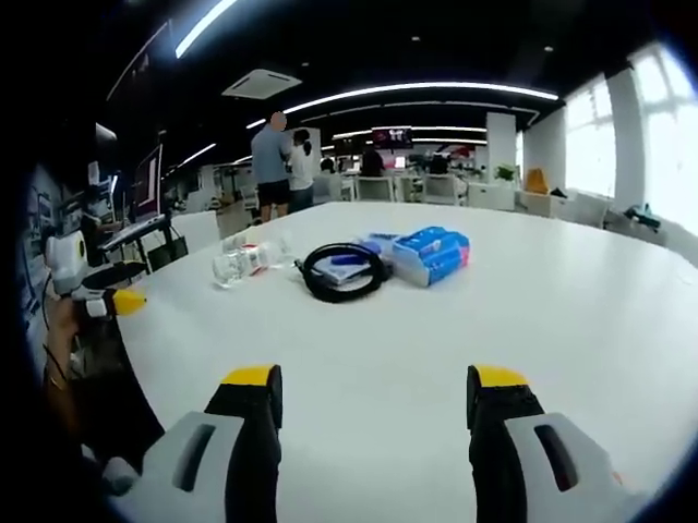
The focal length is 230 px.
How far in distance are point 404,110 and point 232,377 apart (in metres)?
6.05

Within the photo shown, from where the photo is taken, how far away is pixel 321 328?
26.6cm

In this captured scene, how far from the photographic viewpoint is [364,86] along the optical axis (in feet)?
11.20

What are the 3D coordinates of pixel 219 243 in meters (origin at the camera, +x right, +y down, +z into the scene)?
(-0.512, -0.073, 0.651)

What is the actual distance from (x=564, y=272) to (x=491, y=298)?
0.771 feet

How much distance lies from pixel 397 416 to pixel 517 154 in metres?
5.94

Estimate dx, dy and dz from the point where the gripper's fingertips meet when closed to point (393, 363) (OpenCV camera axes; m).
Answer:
(0.010, 0.041, 0.084)

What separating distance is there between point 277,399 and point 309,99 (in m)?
5.15

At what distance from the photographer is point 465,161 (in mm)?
4878

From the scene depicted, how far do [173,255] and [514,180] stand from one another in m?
4.39

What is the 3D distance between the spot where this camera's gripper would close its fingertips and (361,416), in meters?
0.07

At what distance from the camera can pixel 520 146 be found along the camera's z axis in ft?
13.70

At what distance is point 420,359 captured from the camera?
0.21 metres

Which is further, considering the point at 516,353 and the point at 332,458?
the point at 516,353

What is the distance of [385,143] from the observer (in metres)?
4.53

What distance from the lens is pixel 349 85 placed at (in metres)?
3.41

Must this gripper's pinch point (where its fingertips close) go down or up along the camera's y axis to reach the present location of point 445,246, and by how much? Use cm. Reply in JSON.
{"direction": "up", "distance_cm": 8.6}

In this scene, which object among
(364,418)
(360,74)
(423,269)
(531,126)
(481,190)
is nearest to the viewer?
(364,418)

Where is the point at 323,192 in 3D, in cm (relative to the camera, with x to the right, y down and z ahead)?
(-75.0, -112.9, 339.0)

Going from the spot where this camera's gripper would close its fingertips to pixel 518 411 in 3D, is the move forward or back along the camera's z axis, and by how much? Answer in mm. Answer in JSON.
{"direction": "back", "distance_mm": 70}

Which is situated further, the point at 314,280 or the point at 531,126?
the point at 531,126

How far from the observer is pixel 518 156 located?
4219mm

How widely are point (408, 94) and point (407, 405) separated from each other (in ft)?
17.65

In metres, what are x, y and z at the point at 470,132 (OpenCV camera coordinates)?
(2.401, -3.241, 4.574)

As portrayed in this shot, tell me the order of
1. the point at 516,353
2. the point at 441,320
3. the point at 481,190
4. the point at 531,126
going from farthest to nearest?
the point at 531,126 → the point at 481,190 → the point at 441,320 → the point at 516,353

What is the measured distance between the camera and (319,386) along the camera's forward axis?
186mm

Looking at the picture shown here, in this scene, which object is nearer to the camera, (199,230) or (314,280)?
(314,280)
